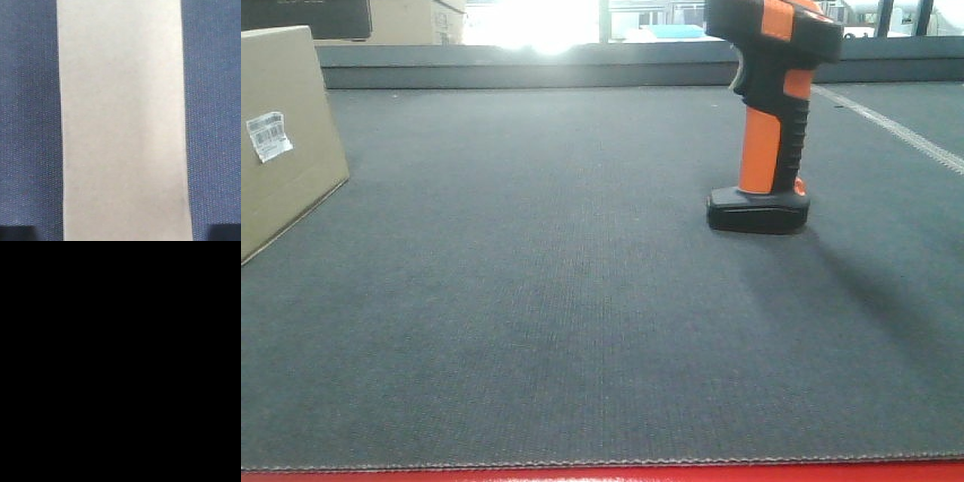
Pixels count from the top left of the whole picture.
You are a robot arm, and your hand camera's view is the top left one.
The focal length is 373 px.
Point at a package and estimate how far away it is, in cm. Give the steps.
Pixel: (125, 151)
Edges: (62, 154), (185, 150)
Apparent size = sqrt((185 - 62)^2 + (154 - 150)^2) = 123 px
True size ≈ 4.2 cm
Distance from the camera = focal length * true size / apparent size = 373 * 4.2 / 123 = 12.7 cm
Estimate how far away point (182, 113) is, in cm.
13.0
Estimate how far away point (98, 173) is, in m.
0.128
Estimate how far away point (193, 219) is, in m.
0.264
